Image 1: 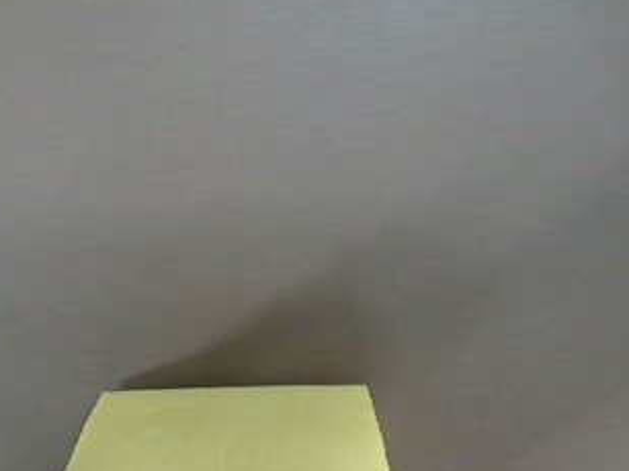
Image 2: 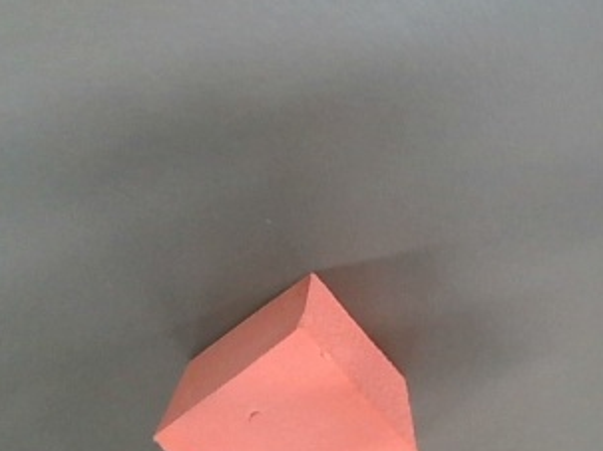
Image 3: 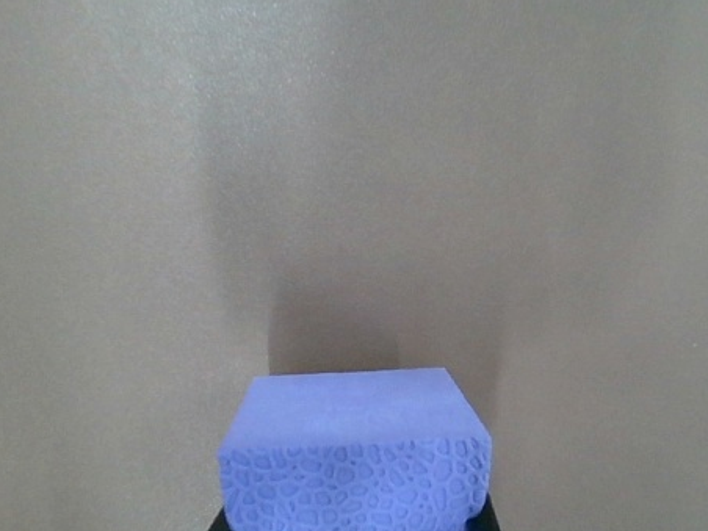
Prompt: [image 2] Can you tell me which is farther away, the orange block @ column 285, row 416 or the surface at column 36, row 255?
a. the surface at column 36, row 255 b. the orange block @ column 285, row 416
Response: a. the surface at column 36, row 255

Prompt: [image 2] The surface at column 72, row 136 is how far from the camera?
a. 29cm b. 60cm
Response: a. 29cm

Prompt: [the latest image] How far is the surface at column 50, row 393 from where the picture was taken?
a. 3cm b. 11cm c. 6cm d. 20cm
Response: d. 20cm

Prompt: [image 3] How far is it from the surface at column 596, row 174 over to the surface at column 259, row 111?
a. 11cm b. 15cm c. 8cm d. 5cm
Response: a. 11cm

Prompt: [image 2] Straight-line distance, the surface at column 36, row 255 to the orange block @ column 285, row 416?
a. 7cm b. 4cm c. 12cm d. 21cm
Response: c. 12cm

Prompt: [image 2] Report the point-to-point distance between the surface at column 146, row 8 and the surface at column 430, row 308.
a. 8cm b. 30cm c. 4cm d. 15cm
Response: d. 15cm

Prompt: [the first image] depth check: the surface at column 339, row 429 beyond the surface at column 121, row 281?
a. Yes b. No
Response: b. No

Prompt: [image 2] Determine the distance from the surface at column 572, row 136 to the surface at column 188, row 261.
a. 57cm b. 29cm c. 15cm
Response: c. 15cm

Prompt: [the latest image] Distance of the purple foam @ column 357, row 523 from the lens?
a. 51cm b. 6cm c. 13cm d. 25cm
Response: c. 13cm

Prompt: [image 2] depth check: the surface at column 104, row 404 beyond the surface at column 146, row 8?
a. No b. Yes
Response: b. Yes

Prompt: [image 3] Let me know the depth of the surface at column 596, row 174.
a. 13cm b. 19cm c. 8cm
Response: b. 19cm

